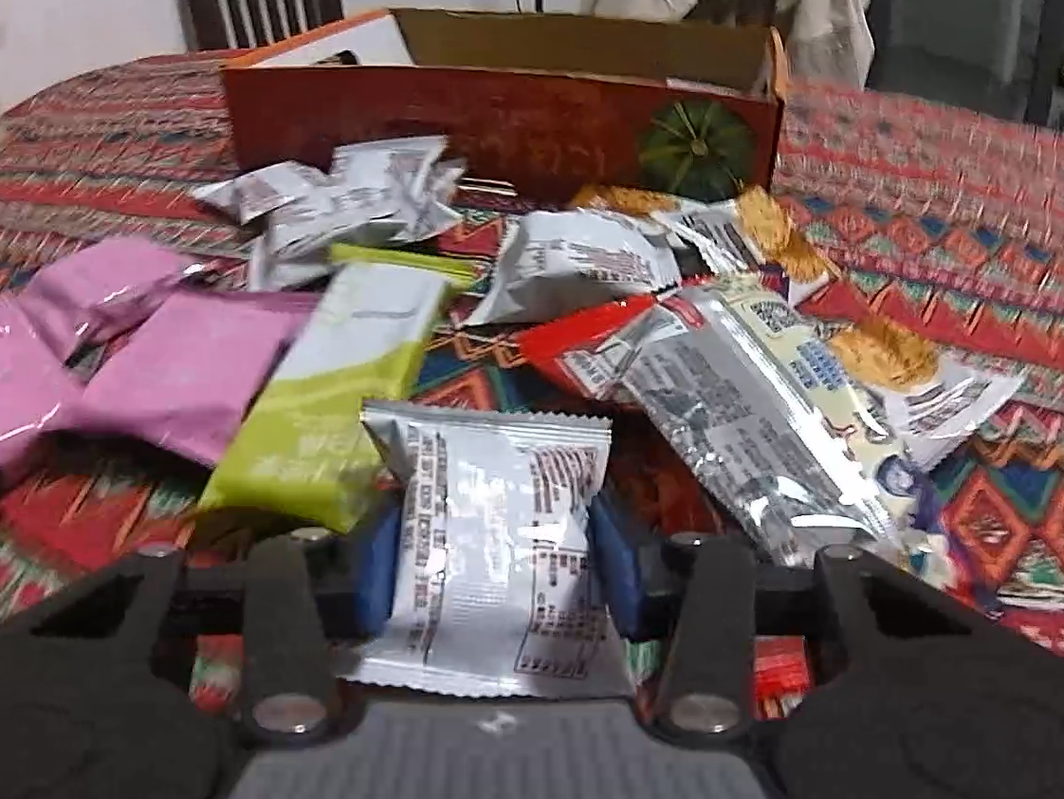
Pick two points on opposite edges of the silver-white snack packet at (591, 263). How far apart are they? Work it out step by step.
Actual span ≈ 6.8 cm
Endpoints: (493, 269), (674, 259)
Span in pixels = √((674 − 493)² + (269 − 259)²) = 181 px
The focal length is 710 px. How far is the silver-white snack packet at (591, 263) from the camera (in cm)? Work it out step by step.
Distance = focal length × actual span ÷ span in pixels = 710 × 6.8 ÷ 181 = 26.7 cm
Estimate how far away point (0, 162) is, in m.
0.50
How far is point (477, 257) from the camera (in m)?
0.31
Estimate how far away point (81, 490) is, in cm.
19.4
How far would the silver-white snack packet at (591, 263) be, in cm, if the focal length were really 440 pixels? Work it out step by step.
Distance = focal length × actual span ÷ span in pixels = 440 × 6.8 ÷ 181 = 16.5 cm
